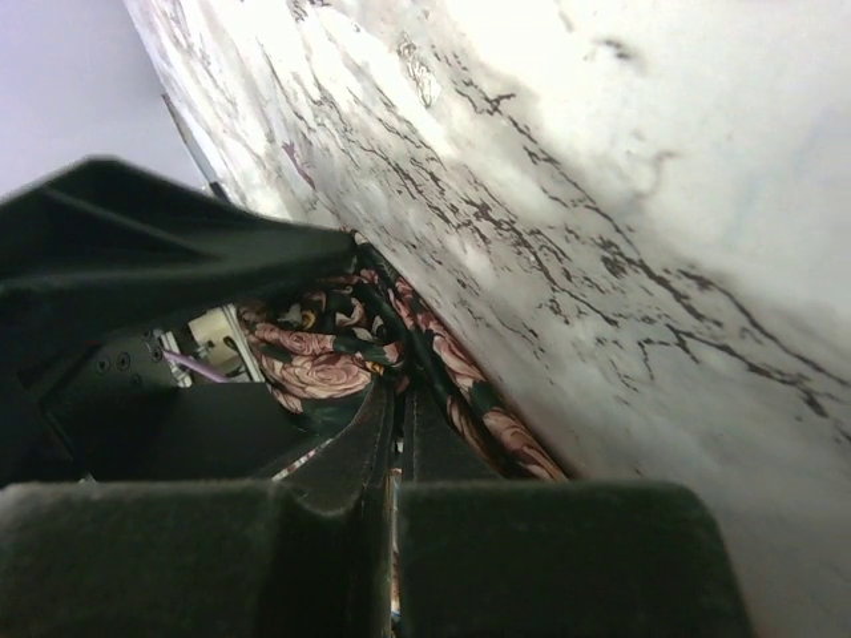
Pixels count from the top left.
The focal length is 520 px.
With the gripper as reference, the fabric at (350, 331) sits to the left.
